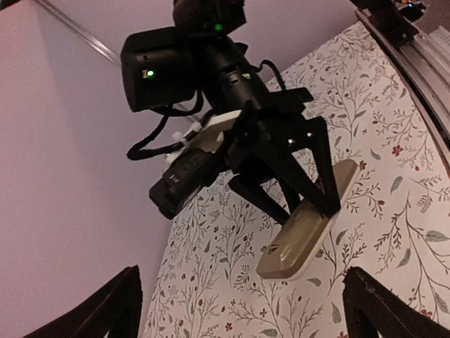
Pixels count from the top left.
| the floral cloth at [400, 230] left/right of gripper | Right |
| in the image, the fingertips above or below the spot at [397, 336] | Above |
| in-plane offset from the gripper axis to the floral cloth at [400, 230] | Right 19.9 centimetres, then down 12.0 centimetres |
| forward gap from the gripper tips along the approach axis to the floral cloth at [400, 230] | 14.6 centimetres |
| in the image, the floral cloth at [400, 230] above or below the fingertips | Above |
